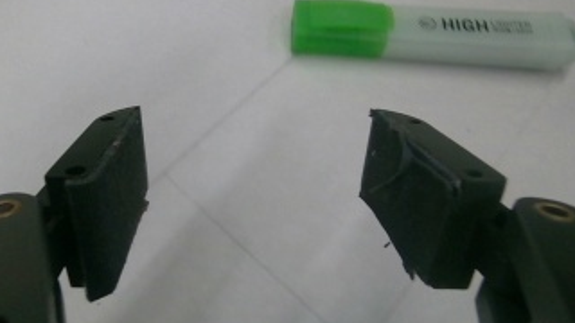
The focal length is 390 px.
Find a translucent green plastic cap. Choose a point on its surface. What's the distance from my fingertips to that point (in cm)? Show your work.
Where the fingertips would meet: at (247, 157), depth ≈ 10.8 cm
Translucent green plastic cap: at (340, 26), depth ≈ 16.0 cm
Forward = object depth - fingertip depth = 16.0 - 10.8 = 5.2 cm
Right of the fingertips ≈ 4.1 cm
Down from the fingertips ≈ -5.6 cm
Total distance = sqrt(forward^2 + right^2 + down^2) = sqrt(5.2^2 + 4.1^2 + (-5.6)^2) = 8.7 cm
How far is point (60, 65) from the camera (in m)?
0.17
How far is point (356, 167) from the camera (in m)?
0.15
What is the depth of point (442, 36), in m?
0.16
